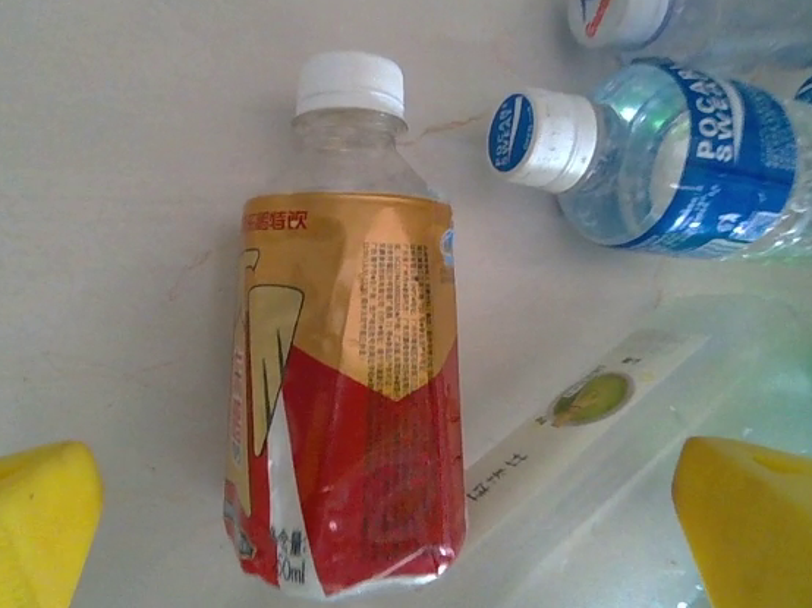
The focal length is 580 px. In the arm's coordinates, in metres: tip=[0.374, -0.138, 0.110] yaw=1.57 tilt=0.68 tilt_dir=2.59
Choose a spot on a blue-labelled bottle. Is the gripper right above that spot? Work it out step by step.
Blue-labelled bottle: at (683, 161)
Where the gripper would land: (324, 434)
Offset right in the image ≈ 0.106 m
Offset up in the image ≈ 0.069 m
Image right, in the arm's axes = (cos(yaw), sin(yaw)) = (cos(1.57), sin(1.57)) = (0.001, 1.000)
Image up, in the arm's axes = (-sin(yaw), cos(yaw)) = (-1.000, 0.001)
Move = offset right × image right + offset up × image up = 0.106 × (0.001, 1.000) + 0.069 × (-1.000, 0.001) = (-0.069, 0.106) m
Target = tip + move = (0.374, -0.138) + (-0.069, 0.106) = (0.305, -0.032) m
Distance to move = √((-0.069)² + 0.106²) = 0.126 m
Lined up (within 0.02 m)? 0.126 ≥ 0.02, so no
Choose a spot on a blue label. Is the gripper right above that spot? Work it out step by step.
Blue label: at (737, 176)
Where the gripper would land: (324, 434)
Offset right in the image ≈ 0.126 m
Offset up in the image ≈ 0.066 m
Image right, in the arm's axes = (cos(yaw), sin(yaw)) = (cos(1.57), sin(1.57)) = (0.001, 1.000)
Image up, in the arm's axes = (-sin(yaw), cos(yaw)) = (-1.000, 0.001)
Move = offset right × image right + offset up × image up = 0.126 × (0.001, 1.000) + 0.066 × (-1.000, 0.001) = (-0.066, 0.126) m
Target = tip + move = (0.374, -0.138) + (-0.066, 0.126) = (0.308, -0.012) m
Distance to move = √((-0.066)² + 0.126²) = 0.142 m
Lined up (within 0.02 m)? 0.142 ≥ 0.02, so no
